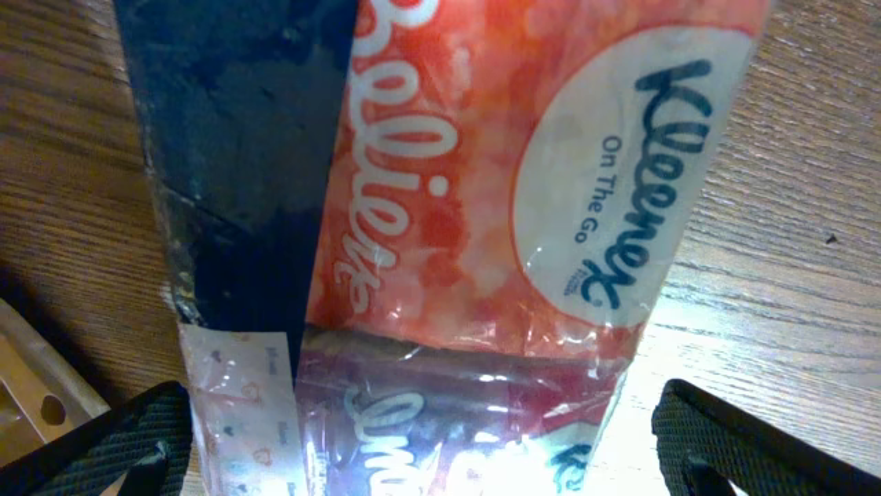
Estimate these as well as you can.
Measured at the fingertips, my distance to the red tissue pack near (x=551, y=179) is 61 mm.
